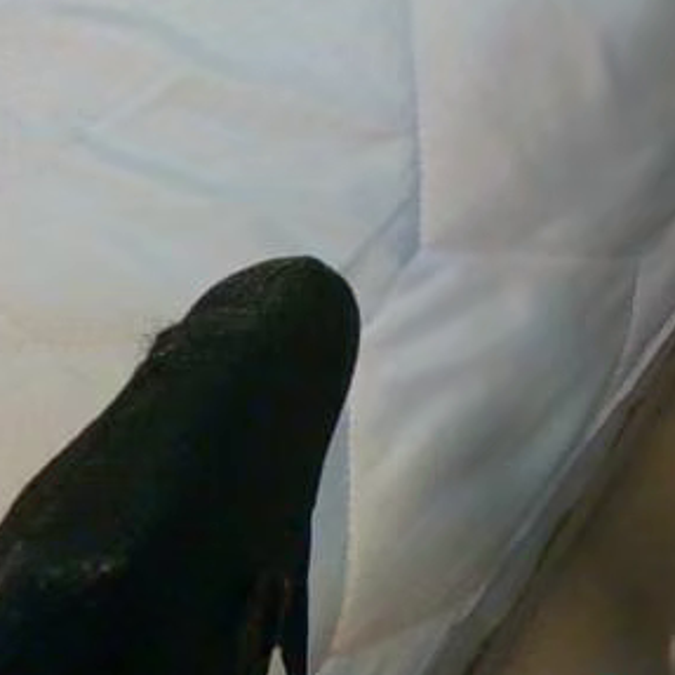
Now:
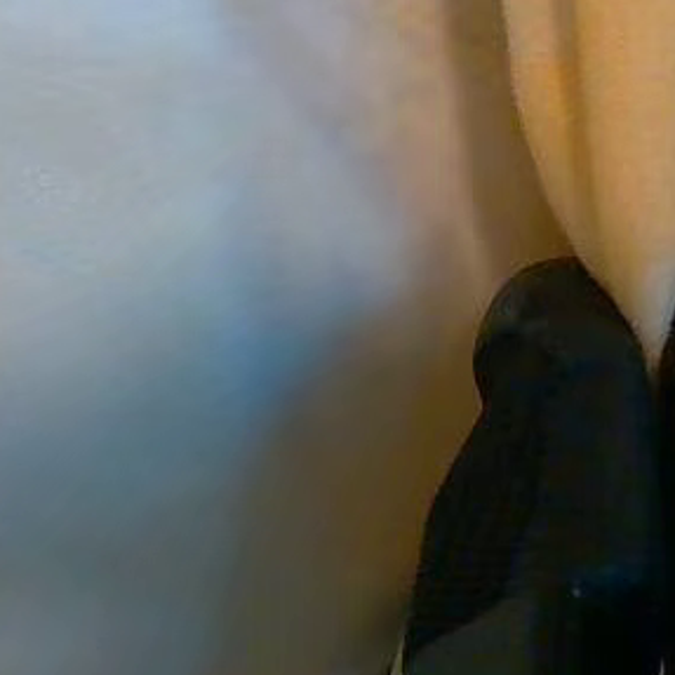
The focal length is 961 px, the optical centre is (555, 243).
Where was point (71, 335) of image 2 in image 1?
[488, 20]
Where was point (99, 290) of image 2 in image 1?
[492, 7]
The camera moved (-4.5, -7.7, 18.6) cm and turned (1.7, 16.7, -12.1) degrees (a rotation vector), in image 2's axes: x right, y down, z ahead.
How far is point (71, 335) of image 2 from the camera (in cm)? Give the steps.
Same point in image 1: (488, 20)
Lens distortion: small
Corrected for the turn = (488, 20) rotated by (-1.7, -16.7, 12.1) degrees = (245, -2)
Parallax in y = -2 − 335 = -337 px
Pixels from centre = -2 − 243 = -245 px
Depth = (focal length × move down − pixels from centre × move ahead) / parallax = (961 × (-7.7) − (-245) × 18.6) / (-337) = (-7399.7 − (-4557)) / (-337) = -2842.7 / (-337) = 8.4 cm
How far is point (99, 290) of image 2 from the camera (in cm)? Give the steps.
Same point in image 1: (492, 7)
Lens distortion: small
Corrected for the turn = (492, 7) rotated by (-1.7, -16.7, 12.1) degrees = (253, -14)
Parallax in y = -14 − 290 = -304 px
Pixels from centre = -14 − 243 = -257 px
Depth = (focal length × move down − pixels from centre × move ahead) / parallax = (961 × (-7.7) − (-257) × 18.6) / (-304) = (-7399.7 − (-4780.2)) / (-304) = -2619.5 / (-304) = 8.6 cm
